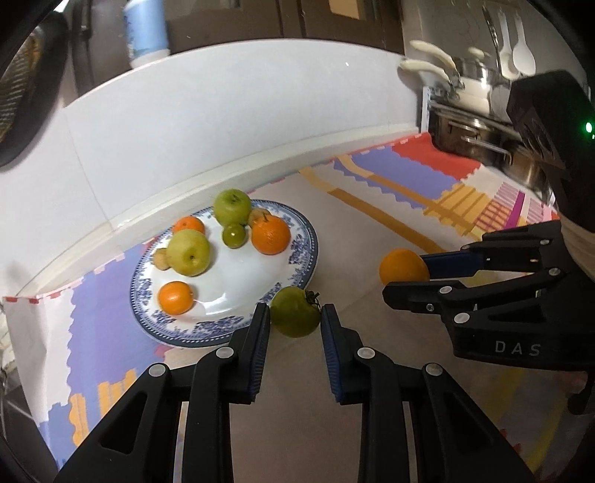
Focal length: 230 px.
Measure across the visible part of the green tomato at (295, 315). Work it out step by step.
True span ≈ 2.8 cm
Edges: (293, 286), (297, 337)
Span in pixels = sqrt((297 - 293)^2 + (337 - 286)^2) = 51 px
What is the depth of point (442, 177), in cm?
34.7
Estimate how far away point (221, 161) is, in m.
0.308
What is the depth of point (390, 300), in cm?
13.7
